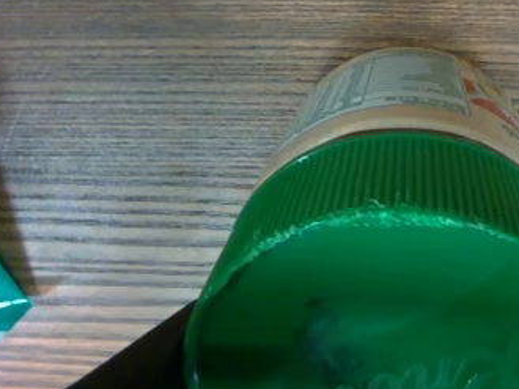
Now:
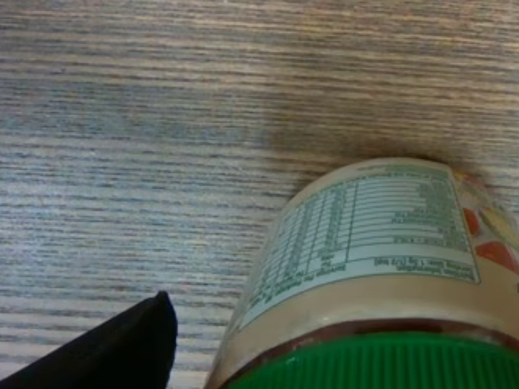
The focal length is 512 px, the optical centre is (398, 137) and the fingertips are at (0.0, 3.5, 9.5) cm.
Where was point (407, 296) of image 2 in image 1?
[408, 115]
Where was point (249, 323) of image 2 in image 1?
[285, 147]
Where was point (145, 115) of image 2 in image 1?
[192, 14]
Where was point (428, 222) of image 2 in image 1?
[431, 81]
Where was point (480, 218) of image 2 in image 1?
[477, 85]
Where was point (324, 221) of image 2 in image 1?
[346, 82]
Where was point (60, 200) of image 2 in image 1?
[126, 96]
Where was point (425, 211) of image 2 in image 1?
[429, 75]
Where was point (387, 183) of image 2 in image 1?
[400, 59]
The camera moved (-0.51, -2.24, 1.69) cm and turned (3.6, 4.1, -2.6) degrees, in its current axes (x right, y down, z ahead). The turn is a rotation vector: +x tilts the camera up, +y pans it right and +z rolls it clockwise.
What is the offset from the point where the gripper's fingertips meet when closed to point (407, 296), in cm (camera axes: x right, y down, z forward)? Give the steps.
Match in image 1: (408, 115)
Lens distortion: small
Without the rotation = (408, 115) rotated by (-3.6, -4.1, 2.6) degrees = (372, 147)
Parallax in y = 147 - 296 = -149 px
Pixels from centre = 147 - 137 = 10 px
Depth = (focal length * move down - pixels from centre * move ahead) / parallax = (512 * (-2.24) - 10 * 1.69) / (-149) = (-1146.88 - 16.9) / (-149) = -1163.78 / (-149) = 7.8 cm
Right of the camera = (x - centre x) * depth / focal length = (407 - 398) * 7.8 / 512 = 0.1 cm
Down from the camera = (y - centre y) * depth / focal length = (296 - 137) * 7.8 / 512 = 2.4 cm
Offset = (right, down, depth) - fingertips = (0.1, 2.4, 7.8) - (0.0, 3.5, 9.5) = (0.1, -1.1, -1.7) cm
Is that point where the fingertips would close? maybe
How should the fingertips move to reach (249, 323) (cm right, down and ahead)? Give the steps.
Match in image 1: (285, 147)
Lens distortion: small
Without the rotation = (285, 147) rotated by (-3.6, -4.1, 2.6) degrees = (244, 174)
Parallax in y = 174 - 323 = -149 px
Pixels from centre = 174 - 137 = 37 px
Depth = (focal length * move down - pixels from centre * move ahead) / parallax = (512 * (-2.24) - 37 * 1.69) / (-149) = (-1146.88 - 62.53) / (-149) = -1209.41 / (-149) = 8.1 cm
Right of the camera = (x - centre x) * depth / focal length = (249 - 398) * 8.1 / 512 = -2.4 cm
Down from the camera = (y - centre y) * depth / focal length = (323 - 137) * 8.1 / 512 = 2.9 cm
Offset = (right, down, depth) - fingertips = (-2.4, 2.9, 8.1) - (0.0, 3.5, 9.5) = (-2.4, -0.6, -1.4) cm
Is that point where the fingertips would close? maybe
